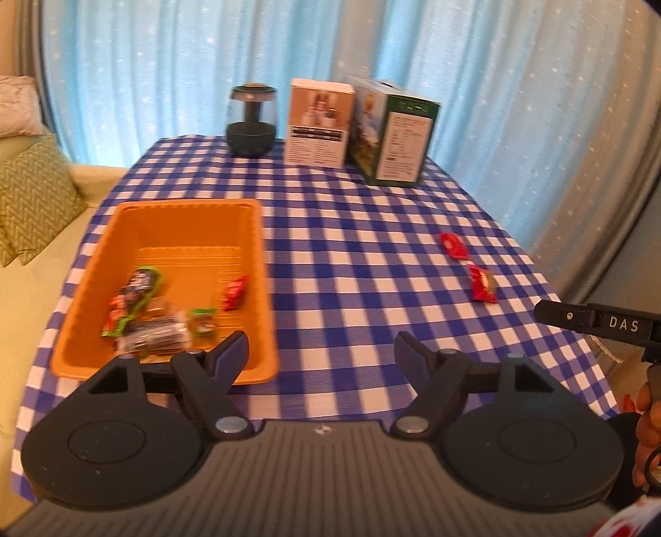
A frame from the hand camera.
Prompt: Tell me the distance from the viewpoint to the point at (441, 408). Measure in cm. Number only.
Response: 6.5

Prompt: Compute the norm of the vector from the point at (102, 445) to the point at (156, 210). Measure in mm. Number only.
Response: 410

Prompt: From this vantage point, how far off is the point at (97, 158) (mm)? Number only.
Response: 1058

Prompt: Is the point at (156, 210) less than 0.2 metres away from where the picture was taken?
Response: no

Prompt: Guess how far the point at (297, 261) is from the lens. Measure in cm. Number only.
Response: 44.3

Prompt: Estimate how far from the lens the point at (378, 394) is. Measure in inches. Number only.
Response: 11.9

